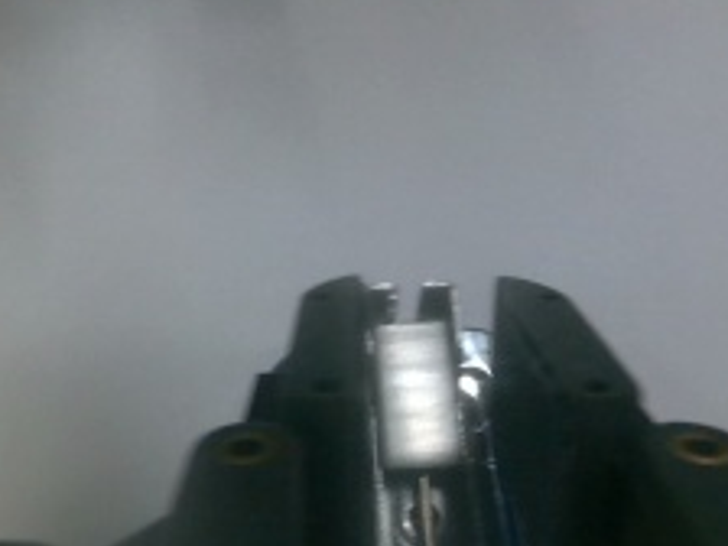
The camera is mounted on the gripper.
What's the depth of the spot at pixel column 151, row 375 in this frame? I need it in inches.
5.9in.

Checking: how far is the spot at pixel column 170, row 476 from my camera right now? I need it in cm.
About 13.9cm.

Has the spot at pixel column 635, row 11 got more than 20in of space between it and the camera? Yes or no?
No.

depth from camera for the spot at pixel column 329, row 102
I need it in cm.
The spot at pixel column 329, row 102 sits about 19.3cm away.

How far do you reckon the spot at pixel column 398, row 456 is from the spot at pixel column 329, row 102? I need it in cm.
Approximately 12.8cm.

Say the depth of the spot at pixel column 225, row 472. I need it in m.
It's about 0.064m away.

